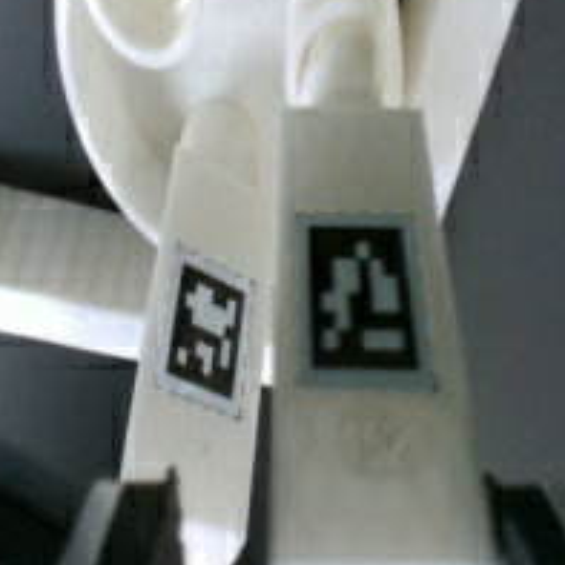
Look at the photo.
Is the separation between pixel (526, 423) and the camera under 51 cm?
yes
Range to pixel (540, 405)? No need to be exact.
Around 26 cm.
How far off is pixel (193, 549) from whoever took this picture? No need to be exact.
I'd say 13 cm.
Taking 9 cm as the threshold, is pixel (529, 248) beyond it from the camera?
yes
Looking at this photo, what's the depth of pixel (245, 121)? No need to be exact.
It's about 17 cm away.
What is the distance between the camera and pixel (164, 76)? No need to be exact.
It's roughly 16 cm from the lens.
